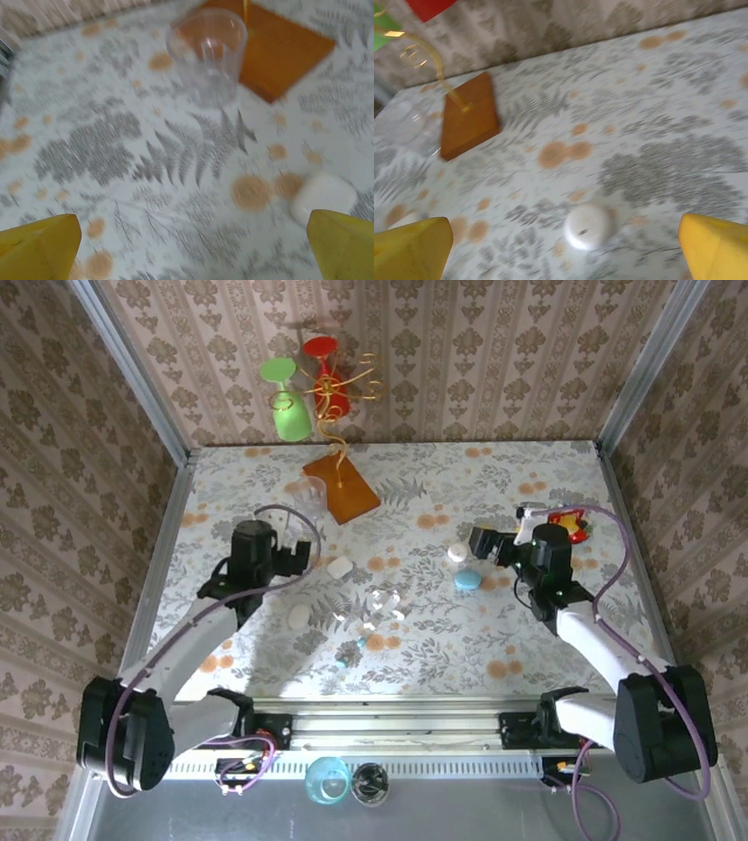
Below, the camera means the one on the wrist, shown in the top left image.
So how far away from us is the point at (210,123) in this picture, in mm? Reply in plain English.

Relative to the camera, the point at (210,123) sits at a depth of 290 mm.

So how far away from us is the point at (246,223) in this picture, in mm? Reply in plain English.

Relative to the camera, the point at (246,223) sits at a depth of 230 mm.

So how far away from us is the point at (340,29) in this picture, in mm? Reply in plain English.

Relative to the camera, the point at (340,29) sits at a depth of 324 mm.

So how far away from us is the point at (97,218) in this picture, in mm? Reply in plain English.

Relative to the camera, the point at (97,218) sits at a depth of 260 mm.

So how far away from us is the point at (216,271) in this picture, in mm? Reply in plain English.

Relative to the camera, the point at (216,271) sits at a depth of 216 mm.

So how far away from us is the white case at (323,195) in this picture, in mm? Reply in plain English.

Relative to the camera, the white case at (323,195) sits at a depth of 210 mm.

